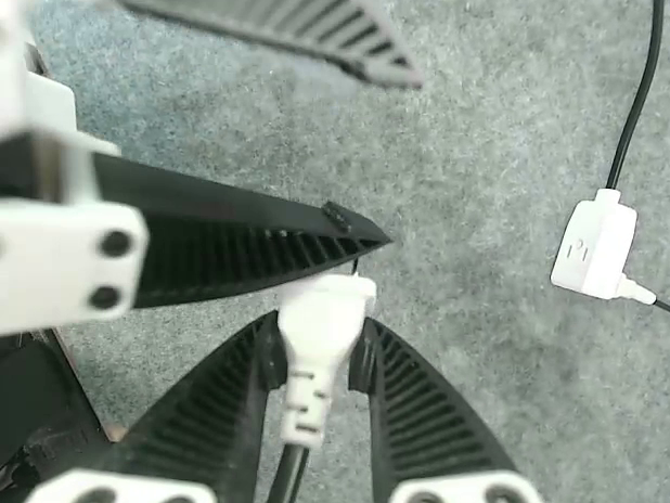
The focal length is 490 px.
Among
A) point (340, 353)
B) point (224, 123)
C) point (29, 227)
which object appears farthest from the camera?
point (224, 123)

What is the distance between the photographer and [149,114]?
244mm

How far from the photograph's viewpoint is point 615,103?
10.49 inches

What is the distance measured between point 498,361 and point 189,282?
0.737 ft

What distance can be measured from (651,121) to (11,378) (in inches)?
13.83

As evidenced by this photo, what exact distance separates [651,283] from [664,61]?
0.125 meters

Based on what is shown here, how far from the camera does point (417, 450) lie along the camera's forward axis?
89 mm

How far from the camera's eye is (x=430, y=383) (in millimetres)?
106

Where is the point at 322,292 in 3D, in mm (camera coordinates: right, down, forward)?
(-3, 9, 112)

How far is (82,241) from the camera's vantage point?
0.262ft

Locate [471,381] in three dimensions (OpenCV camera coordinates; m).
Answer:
(0.078, 0.075, 0.280)

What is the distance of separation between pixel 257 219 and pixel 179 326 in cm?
17.5

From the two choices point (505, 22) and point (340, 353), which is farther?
point (505, 22)

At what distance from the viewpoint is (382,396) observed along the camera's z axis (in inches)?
4.11

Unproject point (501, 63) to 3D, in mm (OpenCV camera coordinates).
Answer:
(88, -99, 257)

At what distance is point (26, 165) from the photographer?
7.5cm

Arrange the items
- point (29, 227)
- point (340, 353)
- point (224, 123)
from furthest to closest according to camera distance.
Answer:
1. point (224, 123)
2. point (340, 353)
3. point (29, 227)

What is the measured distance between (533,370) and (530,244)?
0.243 feet

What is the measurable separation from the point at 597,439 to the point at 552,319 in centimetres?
8.4

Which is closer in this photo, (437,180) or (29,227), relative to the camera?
(29,227)

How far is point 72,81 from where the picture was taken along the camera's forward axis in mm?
238

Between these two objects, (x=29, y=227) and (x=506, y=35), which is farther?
(x=506, y=35)

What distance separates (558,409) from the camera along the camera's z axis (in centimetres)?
28.7
